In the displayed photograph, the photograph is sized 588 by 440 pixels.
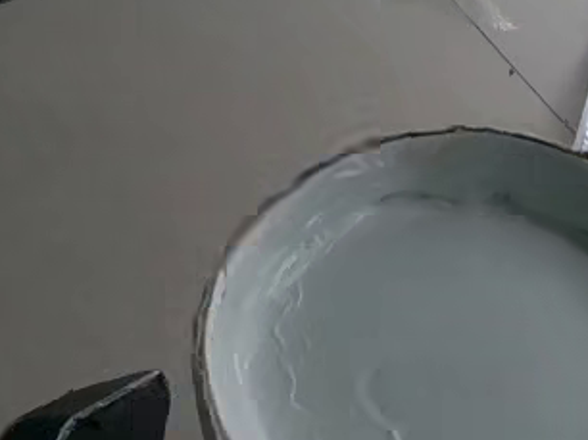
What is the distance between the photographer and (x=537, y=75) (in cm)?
29.3

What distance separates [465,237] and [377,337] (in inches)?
0.59

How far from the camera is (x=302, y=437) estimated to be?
0.065 meters

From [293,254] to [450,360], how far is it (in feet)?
0.063

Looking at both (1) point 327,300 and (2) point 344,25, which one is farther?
(2) point 344,25

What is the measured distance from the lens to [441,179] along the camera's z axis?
0.082 m

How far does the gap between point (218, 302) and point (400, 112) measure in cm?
21.5

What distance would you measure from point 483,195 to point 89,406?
47 mm

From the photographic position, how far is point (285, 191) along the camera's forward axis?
0.267 ft

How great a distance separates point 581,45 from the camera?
30.6 centimetres

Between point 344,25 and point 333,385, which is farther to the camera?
point 344,25

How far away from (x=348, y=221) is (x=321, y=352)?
0.051 ft

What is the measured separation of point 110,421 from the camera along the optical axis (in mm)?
80

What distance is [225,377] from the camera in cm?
6.9

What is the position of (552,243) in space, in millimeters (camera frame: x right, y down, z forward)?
(27, 2, 77)

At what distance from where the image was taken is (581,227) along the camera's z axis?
0.078m

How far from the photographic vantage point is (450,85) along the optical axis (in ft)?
0.949

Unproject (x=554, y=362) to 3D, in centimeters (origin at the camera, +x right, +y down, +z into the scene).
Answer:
(2.5, 1.3, 6.9)

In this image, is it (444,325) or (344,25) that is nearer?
(444,325)

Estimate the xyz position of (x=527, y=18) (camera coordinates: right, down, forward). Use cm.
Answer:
(9.8, -8.5, 32.2)
